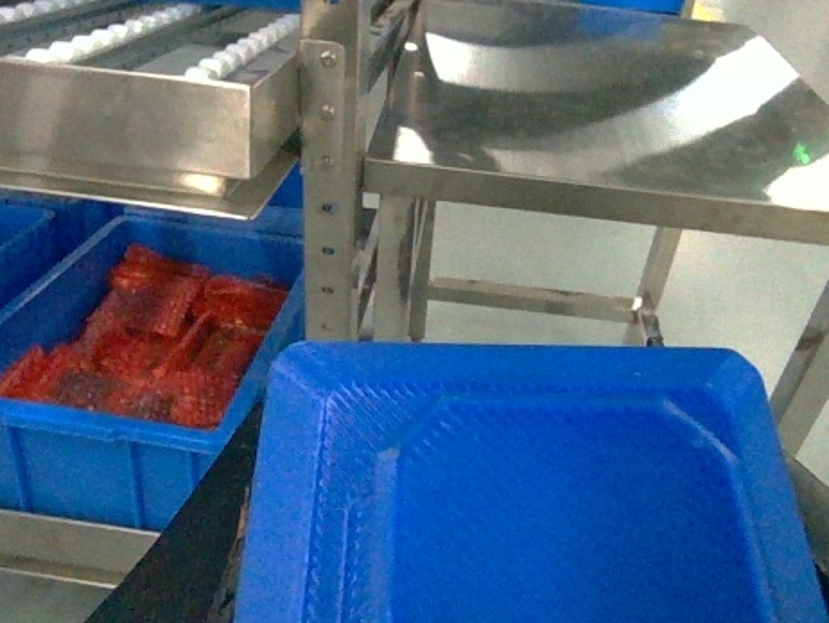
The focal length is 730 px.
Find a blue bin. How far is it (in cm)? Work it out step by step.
Position in the image: (451, 491)
Edges: (253, 491), (792, 491)
Size in the image = 792 - 253 = 539 px
Real size ≈ 4.7 cm
Depth = focal length * real size / size in the image = 730 * 4.7 / 539 = 6.4 cm
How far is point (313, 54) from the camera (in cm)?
60.1
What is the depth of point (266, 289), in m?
1.115
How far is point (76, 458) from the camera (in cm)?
76.4
